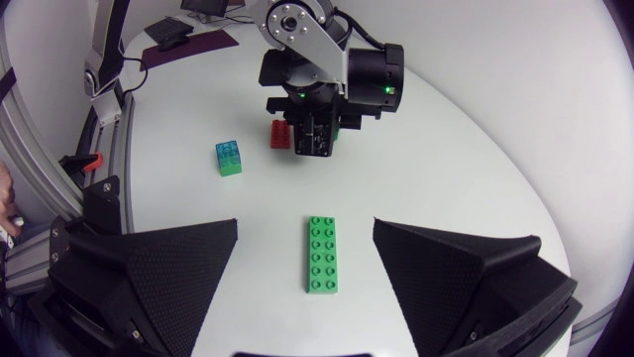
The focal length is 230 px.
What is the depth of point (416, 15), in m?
0.602
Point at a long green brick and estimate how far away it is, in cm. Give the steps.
Pixel: (324, 254)
Edge pixels: (308, 255), (336, 255)
Span in pixels = 336 - 308 = 28 px
True span ≈ 3.2 cm
Depth = focal length * true span / span in pixels = 230 * 3.2 / 28 = 26.3 cm
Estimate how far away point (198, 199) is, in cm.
28.5
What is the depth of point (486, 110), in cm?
52.9
